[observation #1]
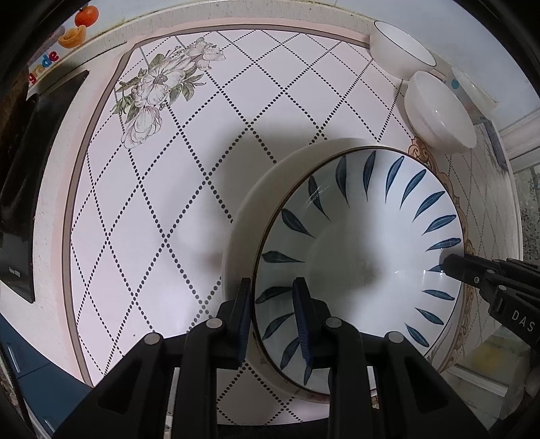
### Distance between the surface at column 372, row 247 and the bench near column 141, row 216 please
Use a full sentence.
A string stretched from the surface at column 372, row 247 to the bench near column 141, row 216 would measure 0.202 meters.

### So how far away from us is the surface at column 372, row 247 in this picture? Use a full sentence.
In this image, the depth of the surface at column 372, row 247 is roughly 0.153 meters.

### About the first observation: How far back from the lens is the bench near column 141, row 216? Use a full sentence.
Seen from the camera, the bench near column 141, row 216 lies at a depth of 0.164 meters.

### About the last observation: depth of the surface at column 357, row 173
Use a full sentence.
The surface at column 357, row 173 appears at a camera distance of 0.133 meters.

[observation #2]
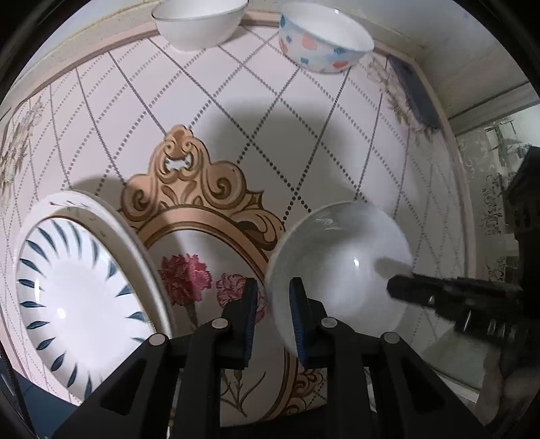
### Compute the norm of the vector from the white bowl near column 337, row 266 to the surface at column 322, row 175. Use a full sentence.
The segment joining the white bowl near column 337, row 266 and the surface at column 322, row 175 has a length of 0.089 meters.

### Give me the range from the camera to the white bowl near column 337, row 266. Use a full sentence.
The distance between the lens and the white bowl near column 337, row 266 is 0.147 meters.

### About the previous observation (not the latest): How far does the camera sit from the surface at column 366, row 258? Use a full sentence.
The surface at column 366, row 258 lies at roughly 0.153 meters from the camera.

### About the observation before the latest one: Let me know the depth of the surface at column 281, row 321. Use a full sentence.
The image puts the surface at column 281, row 321 at a depth of 0.134 meters.

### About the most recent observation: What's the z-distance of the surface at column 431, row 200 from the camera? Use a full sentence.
The scene depth at the surface at column 431, row 200 is 0.225 meters.

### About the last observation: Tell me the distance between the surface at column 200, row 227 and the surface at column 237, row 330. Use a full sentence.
Measured point to point, the surface at column 200, row 227 and the surface at column 237, row 330 are 0.110 meters apart.

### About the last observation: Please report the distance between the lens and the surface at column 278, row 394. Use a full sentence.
The surface at column 278, row 394 appears at a camera distance of 0.165 meters.

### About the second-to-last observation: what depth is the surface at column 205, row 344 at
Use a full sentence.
In camera coordinates, the surface at column 205, row 344 has a depth of 0.063 meters.

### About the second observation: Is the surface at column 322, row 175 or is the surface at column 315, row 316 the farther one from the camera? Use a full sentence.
Out of the surface at column 322, row 175 and the surface at column 315, row 316, the one further from the camera is the surface at column 322, row 175.

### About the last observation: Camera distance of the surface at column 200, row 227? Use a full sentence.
The camera sees the surface at column 200, row 227 at a depth of 0.166 meters.

